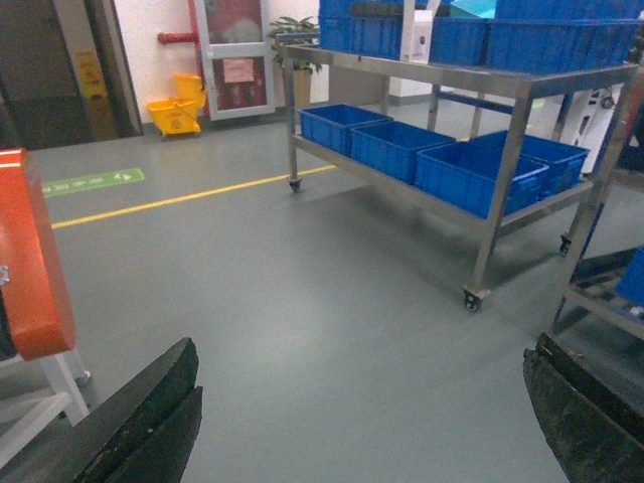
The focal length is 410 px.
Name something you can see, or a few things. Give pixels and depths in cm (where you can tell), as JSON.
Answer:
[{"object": "shelf", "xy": [501, 161]}, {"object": "orange guard", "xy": [30, 261], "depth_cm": 82.5}]

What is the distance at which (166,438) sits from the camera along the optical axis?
82 mm

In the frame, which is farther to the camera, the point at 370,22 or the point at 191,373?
the point at 370,22

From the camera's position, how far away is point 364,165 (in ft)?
6.63

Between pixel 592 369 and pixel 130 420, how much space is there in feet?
0.29

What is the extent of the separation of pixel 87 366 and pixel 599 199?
5.716 feet

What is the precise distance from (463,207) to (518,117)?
0.43 m

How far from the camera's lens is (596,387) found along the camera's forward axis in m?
0.08

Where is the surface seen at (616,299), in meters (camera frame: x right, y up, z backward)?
(1.030, -0.173, -1.467)

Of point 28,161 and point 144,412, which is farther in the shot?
point 28,161

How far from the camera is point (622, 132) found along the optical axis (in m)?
1.10

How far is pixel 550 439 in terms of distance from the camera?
96 millimetres

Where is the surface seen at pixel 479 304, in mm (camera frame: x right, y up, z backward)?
(589, -211, -1625)

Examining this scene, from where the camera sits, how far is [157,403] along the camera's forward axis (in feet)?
0.26

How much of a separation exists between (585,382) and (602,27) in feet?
5.80

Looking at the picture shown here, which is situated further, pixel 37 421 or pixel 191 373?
pixel 37 421

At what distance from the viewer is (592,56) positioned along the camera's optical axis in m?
1.45

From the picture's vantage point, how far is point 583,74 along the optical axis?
1.35 metres
